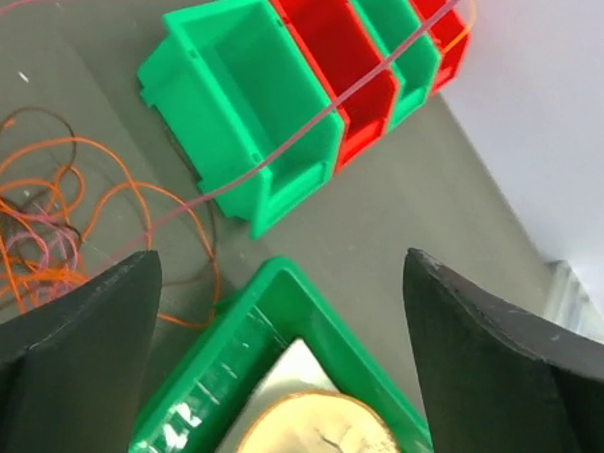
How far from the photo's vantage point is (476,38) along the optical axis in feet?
2.478

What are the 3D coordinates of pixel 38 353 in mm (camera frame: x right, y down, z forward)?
(-40, 19, 77)

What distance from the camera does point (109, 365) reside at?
10.7cm

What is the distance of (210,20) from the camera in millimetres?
412

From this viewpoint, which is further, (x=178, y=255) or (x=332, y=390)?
(x=332, y=390)

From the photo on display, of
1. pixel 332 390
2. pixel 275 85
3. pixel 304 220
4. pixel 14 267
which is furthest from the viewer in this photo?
pixel 304 220

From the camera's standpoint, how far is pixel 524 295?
77.1 cm

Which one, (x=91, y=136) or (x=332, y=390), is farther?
(x=332, y=390)

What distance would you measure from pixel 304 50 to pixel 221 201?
0.509 ft

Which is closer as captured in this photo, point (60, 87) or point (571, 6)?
point (60, 87)

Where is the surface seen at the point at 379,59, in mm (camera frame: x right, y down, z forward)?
(81, -175, 545)

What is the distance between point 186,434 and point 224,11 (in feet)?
1.060

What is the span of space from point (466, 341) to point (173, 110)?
369 mm

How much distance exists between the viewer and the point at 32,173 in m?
0.352

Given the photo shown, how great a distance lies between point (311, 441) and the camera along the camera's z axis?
0.403 m

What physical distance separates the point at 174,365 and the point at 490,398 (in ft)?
1.076

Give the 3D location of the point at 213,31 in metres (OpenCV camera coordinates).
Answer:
(-0.077, -0.169, 0.440)

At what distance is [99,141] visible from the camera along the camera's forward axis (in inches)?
15.45

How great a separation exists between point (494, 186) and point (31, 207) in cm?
67.8

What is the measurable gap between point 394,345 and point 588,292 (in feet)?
1.594

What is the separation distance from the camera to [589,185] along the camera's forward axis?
782 millimetres

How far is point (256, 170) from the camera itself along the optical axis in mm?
390

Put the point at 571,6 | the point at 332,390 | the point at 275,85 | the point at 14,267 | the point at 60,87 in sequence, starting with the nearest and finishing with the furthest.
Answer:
the point at 14,267
the point at 60,87
the point at 332,390
the point at 275,85
the point at 571,6
